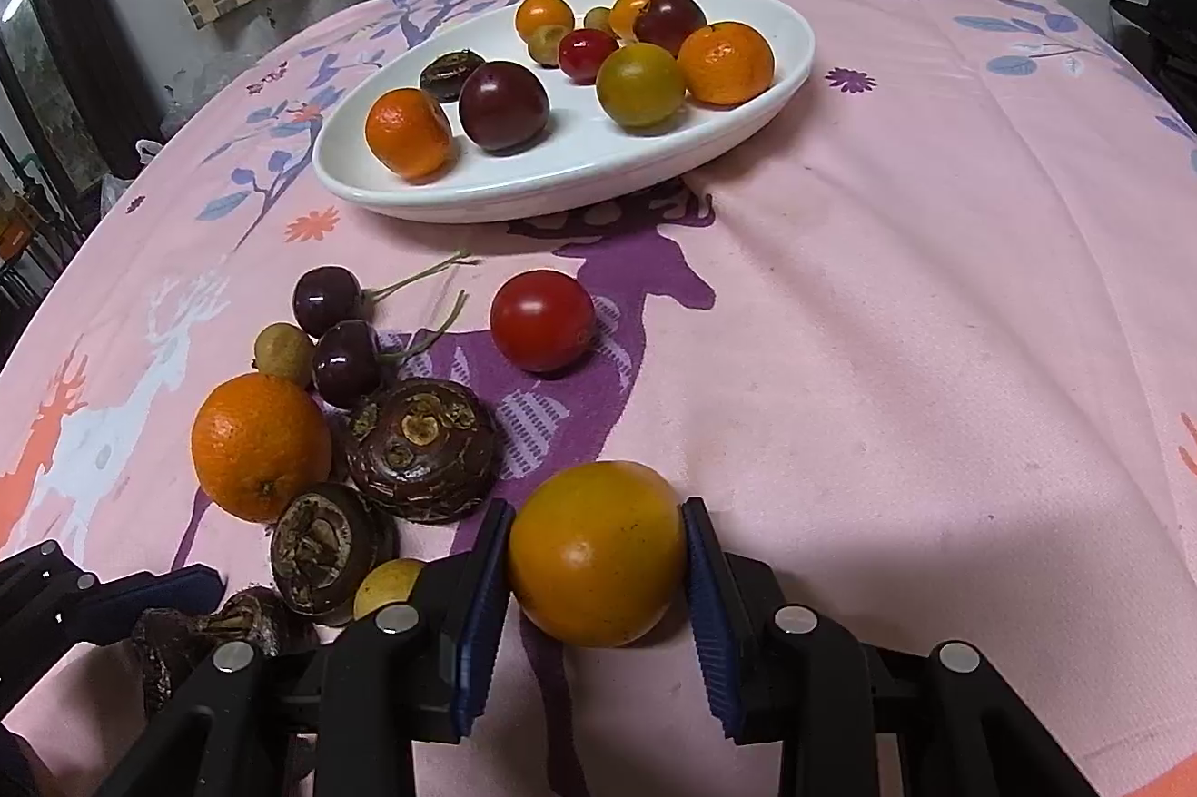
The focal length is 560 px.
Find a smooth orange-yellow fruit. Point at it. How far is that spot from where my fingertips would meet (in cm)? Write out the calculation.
Where the fingertips would meet: pixel (603, 527), depth ≈ 12.9 cm
Smooth orange-yellow fruit: pixel (595, 555), depth ≈ 9.7 cm
Ahead = object depth − fingertip depth = 9.7 − 12.9 = -3.2 cm
Right of the fingertips ≈ -0.2 cm
Down from the fingertips ≈ -0.4 cm
Total distance = √(ahead² + right² + down²) = √((-3.2)² + (-0.2)² + (-0.4)²) = 3.2 cm
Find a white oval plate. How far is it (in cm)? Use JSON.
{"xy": [578, 173], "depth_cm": 16.8}
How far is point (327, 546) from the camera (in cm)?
12.5
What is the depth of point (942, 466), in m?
0.116
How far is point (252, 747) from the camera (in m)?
0.050
